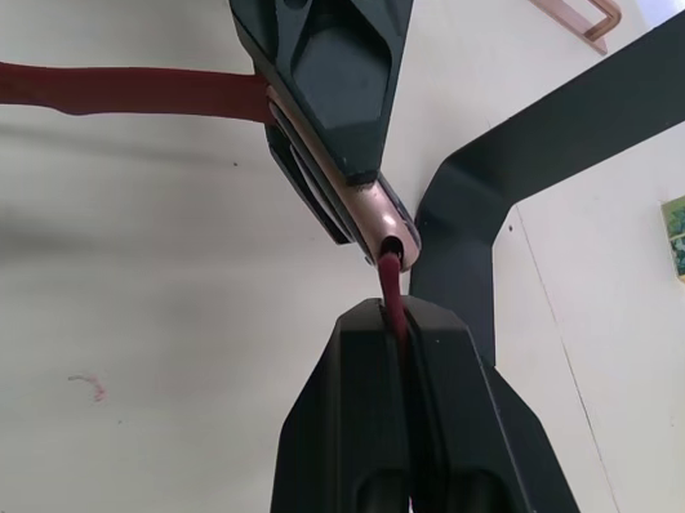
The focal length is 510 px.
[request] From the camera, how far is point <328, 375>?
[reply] 7.1 centimetres
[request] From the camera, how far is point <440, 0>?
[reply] 33.1 centimetres
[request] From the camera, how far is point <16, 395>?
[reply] 12.8 centimetres
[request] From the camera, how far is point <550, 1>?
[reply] 42.8 centimetres
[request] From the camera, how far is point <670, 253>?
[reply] 41.5 centimetres
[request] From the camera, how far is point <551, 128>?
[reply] 20.4 centimetres
